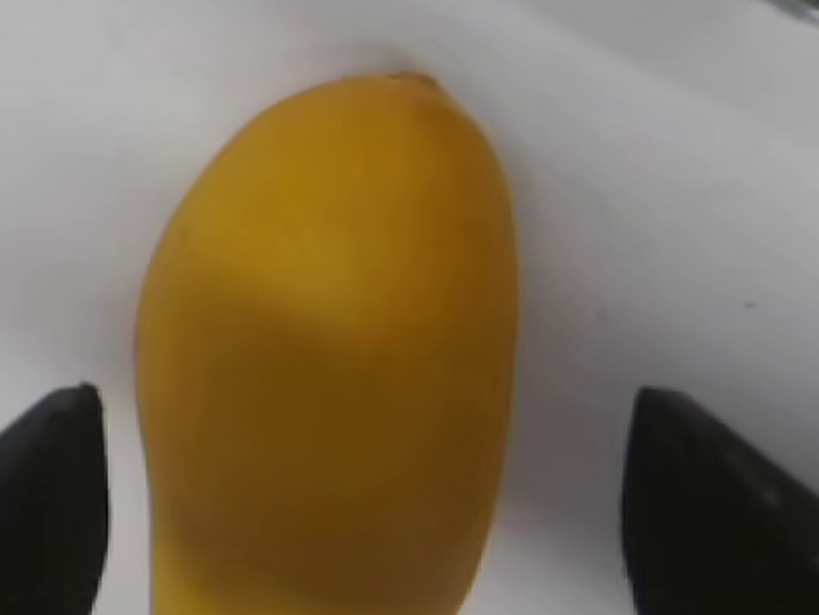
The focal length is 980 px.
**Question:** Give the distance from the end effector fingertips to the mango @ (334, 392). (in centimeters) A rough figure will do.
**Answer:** Roughly 3 centimetres.

